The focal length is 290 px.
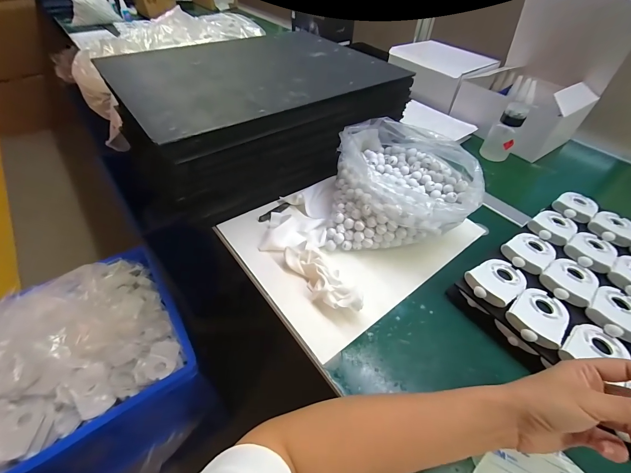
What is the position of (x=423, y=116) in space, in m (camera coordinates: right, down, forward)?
(0.302, -0.334, 0.798)

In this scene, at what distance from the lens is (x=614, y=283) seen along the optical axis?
0.41 metres

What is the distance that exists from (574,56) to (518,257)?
0.63m

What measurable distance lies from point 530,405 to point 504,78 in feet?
3.00

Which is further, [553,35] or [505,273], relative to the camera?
[553,35]

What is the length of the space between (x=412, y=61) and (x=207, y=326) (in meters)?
1.13

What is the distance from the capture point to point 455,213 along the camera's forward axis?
0.42 metres

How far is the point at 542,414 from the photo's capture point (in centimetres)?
23.2

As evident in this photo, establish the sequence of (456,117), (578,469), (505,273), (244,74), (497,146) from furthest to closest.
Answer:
(456,117) → (497,146) → (244,74) → (505,273) → (578,469)

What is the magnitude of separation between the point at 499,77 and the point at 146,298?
1147 mm

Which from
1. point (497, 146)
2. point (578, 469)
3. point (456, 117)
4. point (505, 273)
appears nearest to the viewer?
point (578, 469)

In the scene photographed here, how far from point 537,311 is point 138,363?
731mm

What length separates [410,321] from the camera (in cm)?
38.6

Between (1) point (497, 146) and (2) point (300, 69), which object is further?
(1) point (497, 146)

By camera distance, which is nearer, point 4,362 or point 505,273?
point 505,273

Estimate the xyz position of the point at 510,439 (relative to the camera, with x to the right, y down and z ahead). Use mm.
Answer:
(168, 175, 247)

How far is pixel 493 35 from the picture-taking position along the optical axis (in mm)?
1360

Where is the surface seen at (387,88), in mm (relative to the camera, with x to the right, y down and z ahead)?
(134, -274, 530)

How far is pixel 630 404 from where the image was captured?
0.711 ft

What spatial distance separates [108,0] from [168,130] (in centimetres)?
169.0

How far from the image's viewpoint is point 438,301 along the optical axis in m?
0.41

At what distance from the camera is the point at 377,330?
37.4cm

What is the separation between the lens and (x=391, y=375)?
1.109 ft
